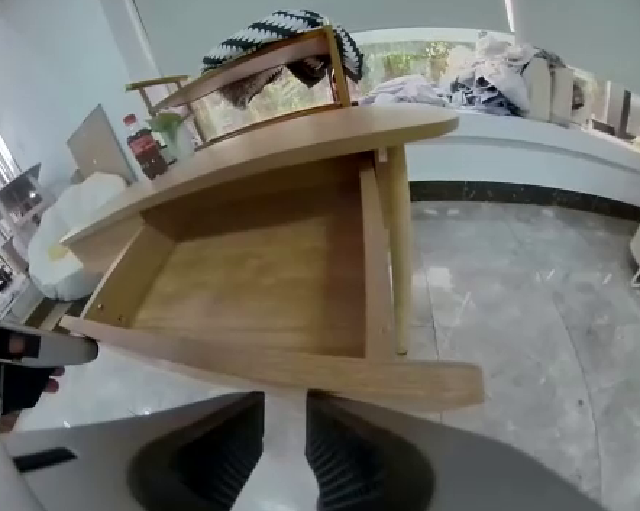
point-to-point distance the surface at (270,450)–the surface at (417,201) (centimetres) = 110.5
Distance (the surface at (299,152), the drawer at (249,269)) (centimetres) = 14.5
